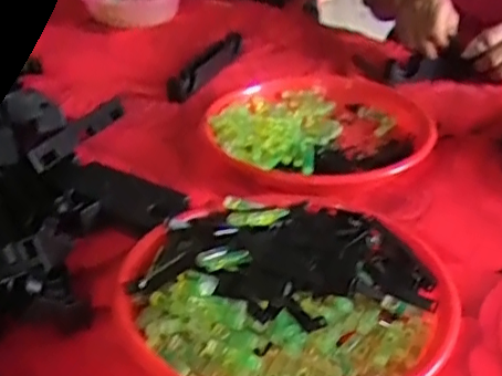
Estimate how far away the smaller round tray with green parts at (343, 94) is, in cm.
70.1
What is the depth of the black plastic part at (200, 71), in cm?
82.9
